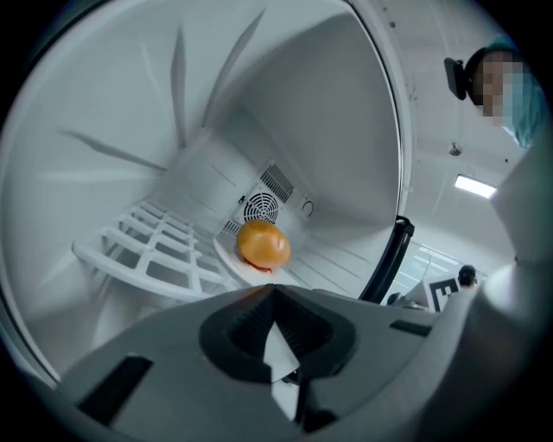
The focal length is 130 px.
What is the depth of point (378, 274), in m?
0.229
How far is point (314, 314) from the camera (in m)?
0.062
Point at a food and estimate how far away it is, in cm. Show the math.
Position in the image: (263, 246)
Edge pixels: (243, 225), (281, 263)
Size in pixels = √((281 - 243)² + (263 - 225)²) = 54 px
True size ≈ 7.0 cm
Depth = focal length · true size / size in pixels = 130 · 7.0 / 54 = 16.9 cm
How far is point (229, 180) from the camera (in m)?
0.216
